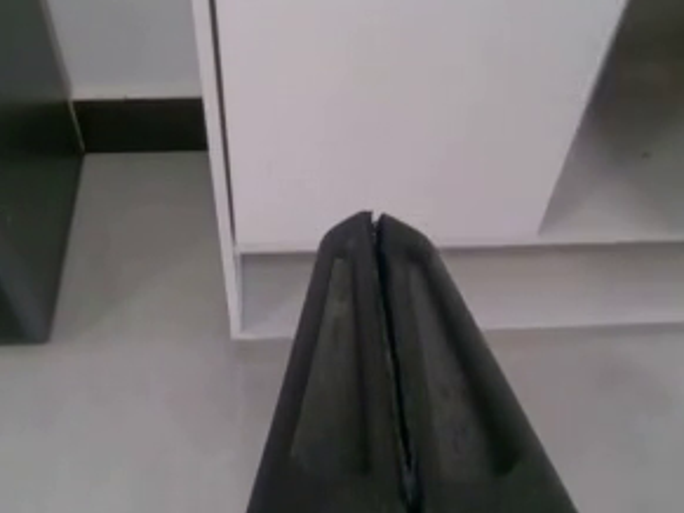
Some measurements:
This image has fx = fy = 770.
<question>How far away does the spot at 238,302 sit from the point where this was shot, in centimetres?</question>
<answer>59.3 cm.</answer>
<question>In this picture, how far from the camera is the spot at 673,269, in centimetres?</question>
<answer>67.4 cm.</answer>
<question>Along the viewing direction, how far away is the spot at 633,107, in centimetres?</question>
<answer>65.2 cm.</answer>
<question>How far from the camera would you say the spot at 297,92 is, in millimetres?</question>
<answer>442 mm.</answer>
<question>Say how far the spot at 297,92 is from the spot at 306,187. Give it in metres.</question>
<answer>0.077 m.</answer>
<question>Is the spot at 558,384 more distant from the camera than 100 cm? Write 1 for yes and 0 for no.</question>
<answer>0</answer>
